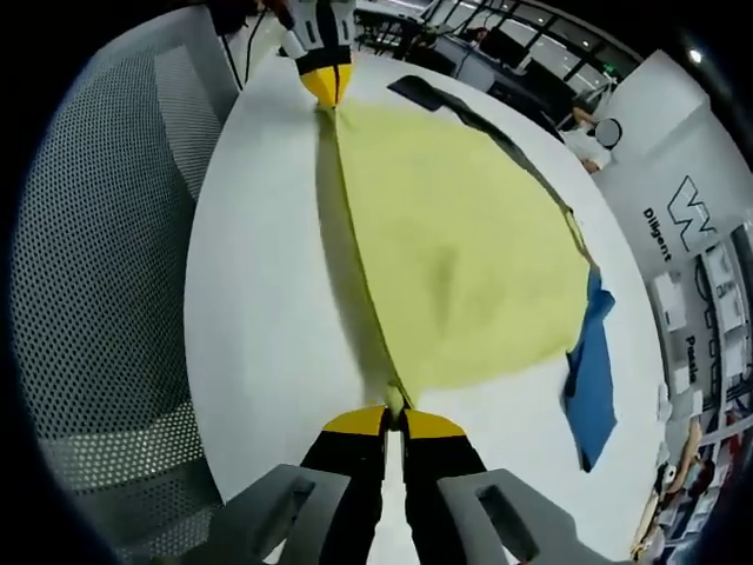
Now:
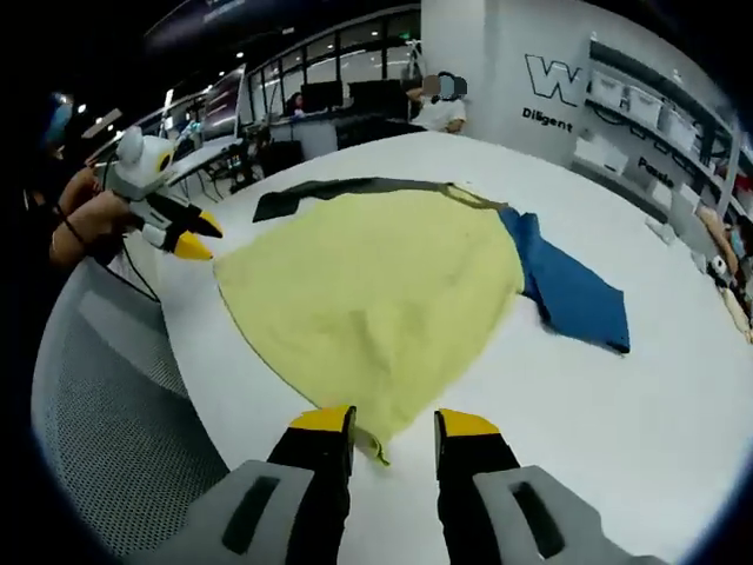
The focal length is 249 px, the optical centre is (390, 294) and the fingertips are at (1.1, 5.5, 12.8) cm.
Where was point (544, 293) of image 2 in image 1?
[580, 370]
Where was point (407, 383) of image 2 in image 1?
[457, 345]
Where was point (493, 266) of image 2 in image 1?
[563, 312]
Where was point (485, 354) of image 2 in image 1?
[517, 378]
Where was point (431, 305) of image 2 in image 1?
[507, 297]
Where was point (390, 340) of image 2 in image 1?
[463, 296]
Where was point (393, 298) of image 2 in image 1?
[482, 265]
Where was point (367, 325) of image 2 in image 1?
[454, 266]
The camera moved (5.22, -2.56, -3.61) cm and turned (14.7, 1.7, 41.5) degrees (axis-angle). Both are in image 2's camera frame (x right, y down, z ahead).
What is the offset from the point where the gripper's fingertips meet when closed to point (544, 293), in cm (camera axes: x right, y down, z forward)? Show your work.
Same point in image 1: (580, 370)
Lens distortion: too large to triangulate
Depth ~ 24.3 cm
Right of the camera ~ 17.4 cm
Down from the camera ~ -0.1 cm
From the fingertips = (right, down, depth) - fingertips = (17.4, -0.1, 24.3) - (1.1, 5.5, 12.8) = (16.3, -5.6, 11.5) cm
Is that point where the fingertips would close? no
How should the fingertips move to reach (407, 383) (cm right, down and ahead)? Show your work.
Same point in image 1: (457, 345)
Lens distortion: small
Without the rotation = (457, 345) rotated by (-14.7, -1.7, -41.5) degrees = (494, 350)
Disparity in x = 494 - 407 = 87 px
Pixels from centre = 494 - 390 = 104 px
Depth = (focal length * move right - pixels from centre * move ahead) / disparity = (249 * 5.22 - 104 * (-3.61)) / 87 = (1299.78 - (-375.44)) / 87 = 1675.22 / 87 = 19.3 cm
Right of the camera ~ 1.4 cm
Down from the camera ~ 7.2 cm
From the fingertips = (right, down, depth) - fingertips = (1.4, 7.2, 19.3) - (1.1, 5.5, 12.8) = (0.3, 1.7, 6.5) cm
Is that point where the fingertips would close? no
